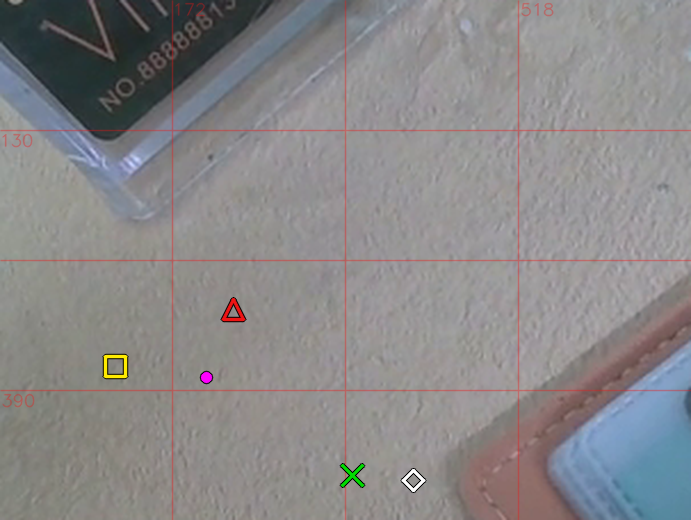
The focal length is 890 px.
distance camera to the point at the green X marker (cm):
12
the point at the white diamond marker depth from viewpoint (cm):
12
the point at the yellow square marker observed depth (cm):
14
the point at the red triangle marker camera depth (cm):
13
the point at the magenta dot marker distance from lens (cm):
13
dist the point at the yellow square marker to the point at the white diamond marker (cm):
5
